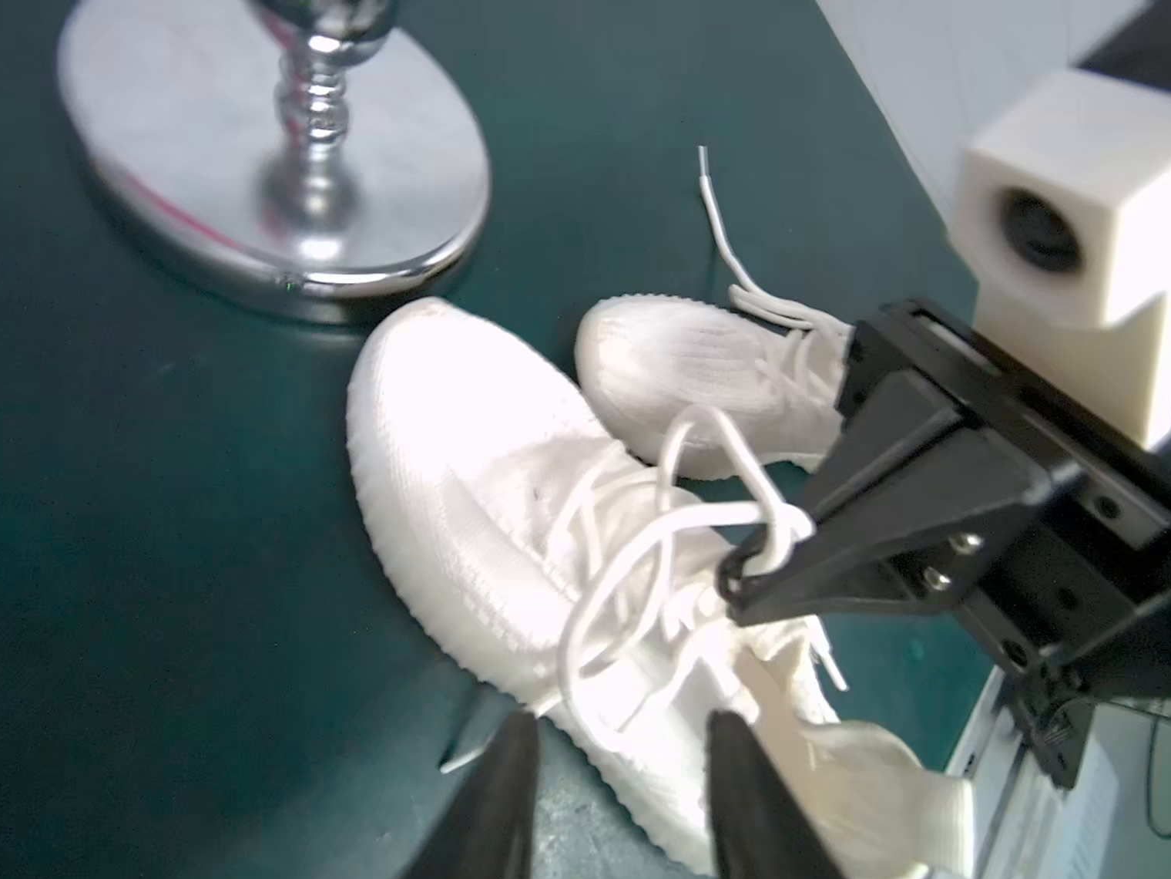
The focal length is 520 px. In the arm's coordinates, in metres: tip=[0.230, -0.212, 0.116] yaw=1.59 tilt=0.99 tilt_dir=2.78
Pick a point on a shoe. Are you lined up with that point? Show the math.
Shoe: at (547, 550)
Going straight down, the gripper lands at: (471, 721)
Gap right in the picture ≈ 0.010 m
Gap up in the picture ≈ 0.050 m
Picture right, in the arm's axes = (cos(yaw), sin(yaw)) = (cos(1.59), sin(1.59)) = (-0.019, 1.000)
Picture up, in the arm's axes = (-sin(yaw), cos(yaw)) = (-1.000, -0.019)
Move = gap right × picture right + gap up × picture up = 0.010 × (-0.019, 1.000) + 0.050 × (-1.000, -0.019) = (-0.050, 0.009) m
New position = tip + move = (0.230, -0.212) + (-0.050, 0.009) = (0.180, -0.203) m
Length of the move = √((-0.050)² + 0.009²) = 0.051 m
Lined up (within 0.02 m)? 0.051 ≥ 0.02, so no
